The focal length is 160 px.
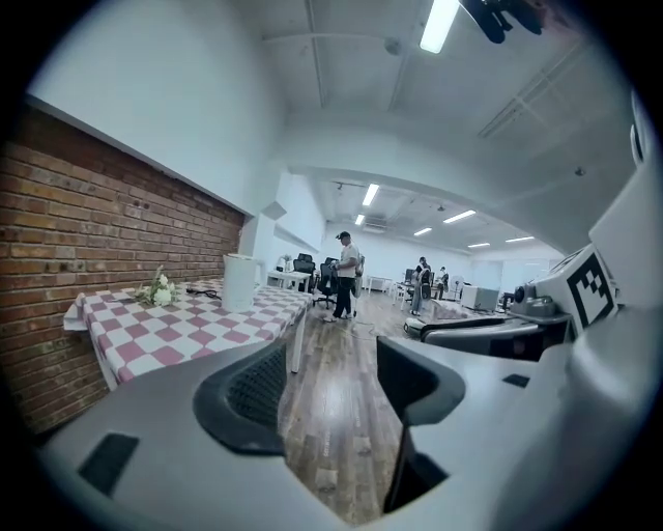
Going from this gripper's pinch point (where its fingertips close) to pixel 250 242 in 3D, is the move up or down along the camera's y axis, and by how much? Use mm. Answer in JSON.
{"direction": "up", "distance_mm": 297}

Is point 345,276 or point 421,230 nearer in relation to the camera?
point 345,276

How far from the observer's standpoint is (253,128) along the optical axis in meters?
1.144

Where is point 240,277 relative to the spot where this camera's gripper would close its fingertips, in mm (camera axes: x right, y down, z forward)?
(-408, 5, 520)

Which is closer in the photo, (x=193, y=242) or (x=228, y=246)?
(x=193, y=242)

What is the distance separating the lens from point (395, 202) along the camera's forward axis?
14.367 feet

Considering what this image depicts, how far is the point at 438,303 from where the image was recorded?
1744mm

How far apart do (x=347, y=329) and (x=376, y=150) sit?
264.9 cm

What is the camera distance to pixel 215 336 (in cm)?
39.9

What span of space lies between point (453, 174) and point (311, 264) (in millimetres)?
3017

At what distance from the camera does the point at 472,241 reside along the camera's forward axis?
14.735ft

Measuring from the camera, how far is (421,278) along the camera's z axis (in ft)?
12.262

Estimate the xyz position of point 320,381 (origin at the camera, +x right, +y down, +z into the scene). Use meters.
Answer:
(-0.099, 1.039, 1.196)

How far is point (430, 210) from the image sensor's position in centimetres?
418.5

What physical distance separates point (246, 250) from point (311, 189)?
2829mm

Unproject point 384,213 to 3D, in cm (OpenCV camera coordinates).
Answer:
(182.9, -176.3, 509.9)

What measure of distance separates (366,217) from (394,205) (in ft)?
3.321

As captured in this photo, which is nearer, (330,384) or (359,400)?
(359,400)

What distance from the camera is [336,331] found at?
2.342 meters

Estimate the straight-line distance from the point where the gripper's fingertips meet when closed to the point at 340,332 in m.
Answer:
2.441

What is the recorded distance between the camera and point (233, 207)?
1321mm

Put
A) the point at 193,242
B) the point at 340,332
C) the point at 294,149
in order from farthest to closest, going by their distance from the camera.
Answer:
the point at 340,332
the point at 294,149
the point at 193,242

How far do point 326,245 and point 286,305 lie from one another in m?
4.480

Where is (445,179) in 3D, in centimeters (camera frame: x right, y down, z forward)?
(145.1, -107.3, 158.7)

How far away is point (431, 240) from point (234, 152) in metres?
5.958

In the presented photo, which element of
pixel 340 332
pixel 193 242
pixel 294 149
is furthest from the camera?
pixel 340 332

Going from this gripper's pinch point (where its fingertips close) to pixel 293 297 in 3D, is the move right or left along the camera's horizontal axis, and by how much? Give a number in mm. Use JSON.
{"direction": "left", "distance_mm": 282}
